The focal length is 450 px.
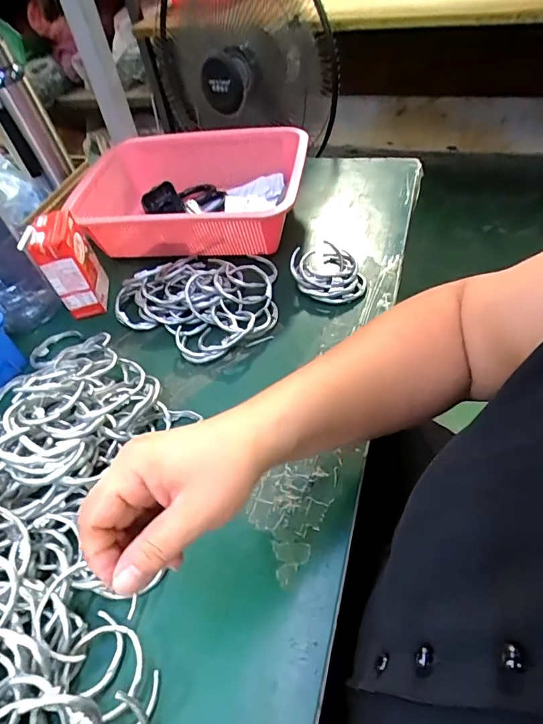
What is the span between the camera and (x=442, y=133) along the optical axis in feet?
6.611

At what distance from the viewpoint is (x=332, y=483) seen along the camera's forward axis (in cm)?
37.2

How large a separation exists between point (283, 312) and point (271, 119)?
0.477 metres

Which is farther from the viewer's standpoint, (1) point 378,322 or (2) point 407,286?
(2) point 407,286

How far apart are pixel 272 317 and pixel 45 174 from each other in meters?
0.437

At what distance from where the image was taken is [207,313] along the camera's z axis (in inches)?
19.71

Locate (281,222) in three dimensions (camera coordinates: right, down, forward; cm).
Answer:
(1.1, -16.0, 51.6)

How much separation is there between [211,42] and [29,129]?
0.306 m

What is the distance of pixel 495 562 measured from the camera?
0.179 meters

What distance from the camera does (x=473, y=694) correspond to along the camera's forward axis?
0.161 metres

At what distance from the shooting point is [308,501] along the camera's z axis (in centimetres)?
36.6

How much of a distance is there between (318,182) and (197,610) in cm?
56.7

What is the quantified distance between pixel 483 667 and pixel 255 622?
190 millimetres

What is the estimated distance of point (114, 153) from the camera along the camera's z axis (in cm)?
64.3

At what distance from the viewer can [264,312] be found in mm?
501

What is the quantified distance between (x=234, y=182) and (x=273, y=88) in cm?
22.3

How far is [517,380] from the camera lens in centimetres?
23.4

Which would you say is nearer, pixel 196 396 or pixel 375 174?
pixel 196 396

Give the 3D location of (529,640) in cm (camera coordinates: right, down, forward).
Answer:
(8.9, 9.6, 15.5)

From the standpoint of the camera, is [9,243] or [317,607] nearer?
[317,607]

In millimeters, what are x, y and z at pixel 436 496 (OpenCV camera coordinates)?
(86, 70, 235)

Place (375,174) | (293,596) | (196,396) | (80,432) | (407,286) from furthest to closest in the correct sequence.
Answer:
(407,286) > (375,174) > (196,396) > (80,432) > (293,596)

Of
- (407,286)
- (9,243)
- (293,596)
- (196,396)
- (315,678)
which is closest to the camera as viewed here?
(315,678)
